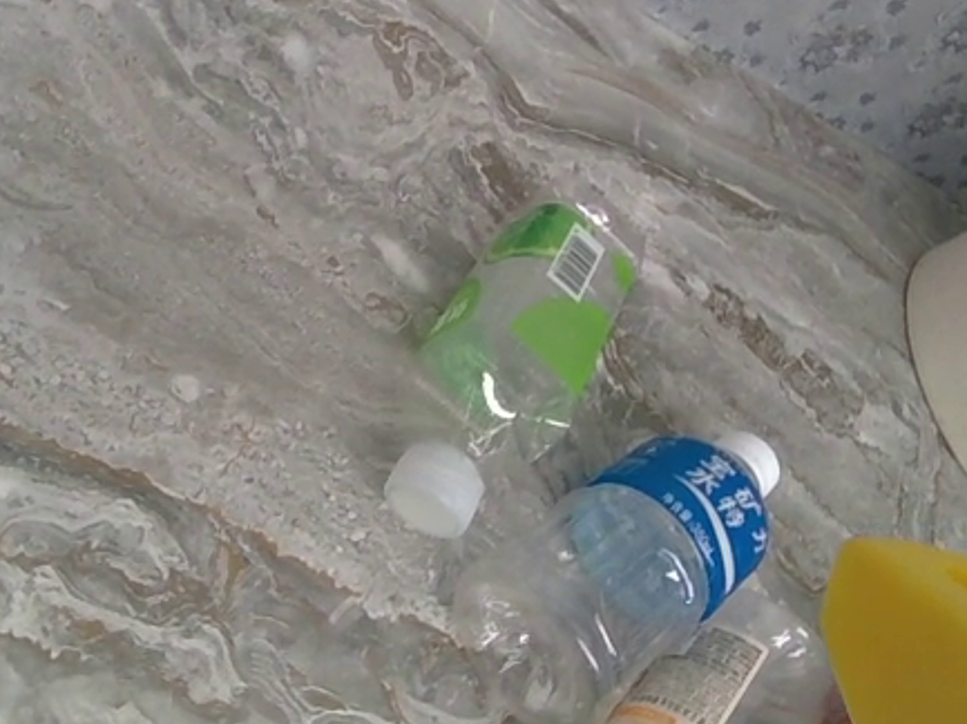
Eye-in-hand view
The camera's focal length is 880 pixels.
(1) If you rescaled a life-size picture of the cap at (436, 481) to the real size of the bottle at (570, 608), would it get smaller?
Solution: No.
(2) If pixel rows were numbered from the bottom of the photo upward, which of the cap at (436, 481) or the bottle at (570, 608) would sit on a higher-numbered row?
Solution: The cap.
